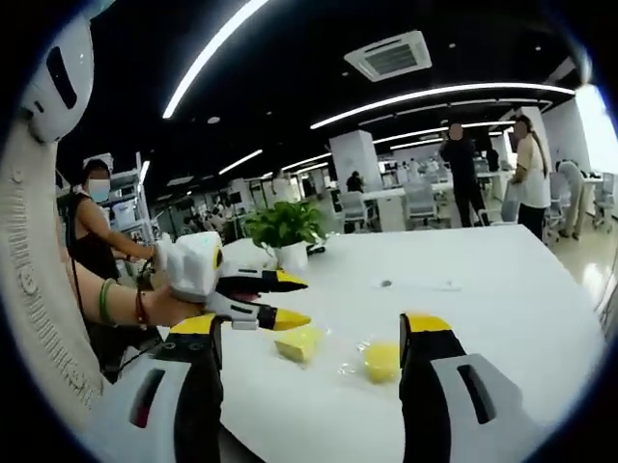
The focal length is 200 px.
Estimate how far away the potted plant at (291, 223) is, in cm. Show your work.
Physical span ~ 26.1 cm
Edges: (272, 247), (309, 203)
Apparent span = sqrt((309 - 272)**2 + (247 - 203)**2) = 57 px
Depth = focal length * physical span / apparent span = 200 * 26.1 / 57 = 91.6 cm
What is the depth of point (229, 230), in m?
5.714
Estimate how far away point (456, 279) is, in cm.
50.5
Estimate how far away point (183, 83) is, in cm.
147.6
